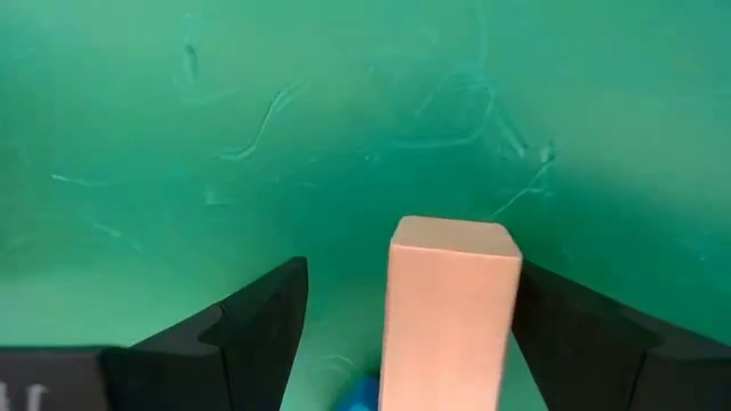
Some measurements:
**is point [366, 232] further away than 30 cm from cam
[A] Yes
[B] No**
B

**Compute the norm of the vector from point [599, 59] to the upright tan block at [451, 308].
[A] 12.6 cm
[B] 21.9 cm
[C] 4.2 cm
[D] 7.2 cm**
D

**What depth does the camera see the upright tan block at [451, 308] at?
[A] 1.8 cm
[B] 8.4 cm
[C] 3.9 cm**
B

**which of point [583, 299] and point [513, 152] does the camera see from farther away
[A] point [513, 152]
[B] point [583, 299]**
A

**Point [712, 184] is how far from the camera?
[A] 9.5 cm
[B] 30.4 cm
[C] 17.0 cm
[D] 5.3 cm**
A

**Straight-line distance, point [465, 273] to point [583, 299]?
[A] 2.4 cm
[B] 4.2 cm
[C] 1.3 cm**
A

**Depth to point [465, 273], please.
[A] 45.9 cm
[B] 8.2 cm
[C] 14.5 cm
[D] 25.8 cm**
B

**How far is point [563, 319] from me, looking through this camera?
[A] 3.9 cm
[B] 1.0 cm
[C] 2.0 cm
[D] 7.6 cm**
D

